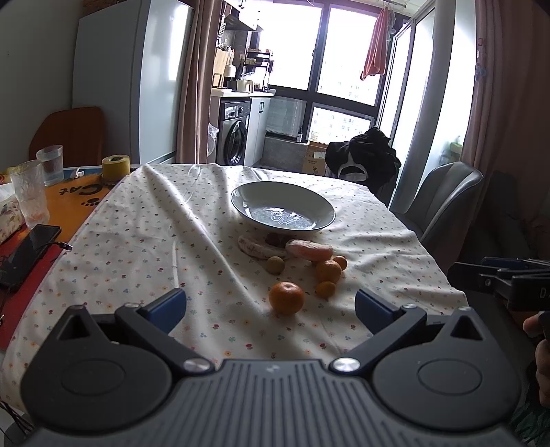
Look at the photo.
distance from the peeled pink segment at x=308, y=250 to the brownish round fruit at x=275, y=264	5.4 cm
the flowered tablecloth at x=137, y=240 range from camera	38.2 cm
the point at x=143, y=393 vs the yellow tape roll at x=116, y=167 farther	The yellow tape roll at x=116, y=167
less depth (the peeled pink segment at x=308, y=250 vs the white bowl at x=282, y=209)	The peeled pink segment
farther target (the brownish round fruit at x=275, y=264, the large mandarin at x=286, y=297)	The brownish round fruit
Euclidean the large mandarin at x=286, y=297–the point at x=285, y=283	1.9 cm
